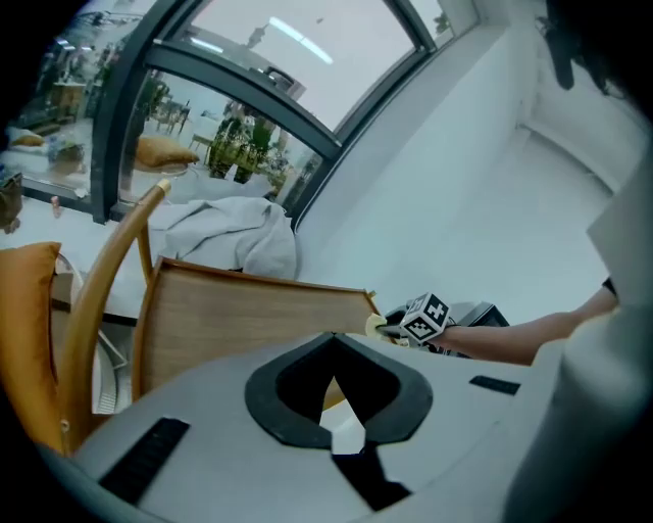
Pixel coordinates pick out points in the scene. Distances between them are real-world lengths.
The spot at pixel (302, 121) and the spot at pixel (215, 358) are 74 centimetres apart.
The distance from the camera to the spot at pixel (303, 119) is 46 centimetres.
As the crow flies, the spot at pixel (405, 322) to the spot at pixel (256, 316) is 30 centimetres.
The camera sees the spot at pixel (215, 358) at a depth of 18 centimetres.
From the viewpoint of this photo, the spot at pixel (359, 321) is 48 centimetres away.
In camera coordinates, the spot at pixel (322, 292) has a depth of 47 centimetres.
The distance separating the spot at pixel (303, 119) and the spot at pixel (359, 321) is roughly 76 centimetres.
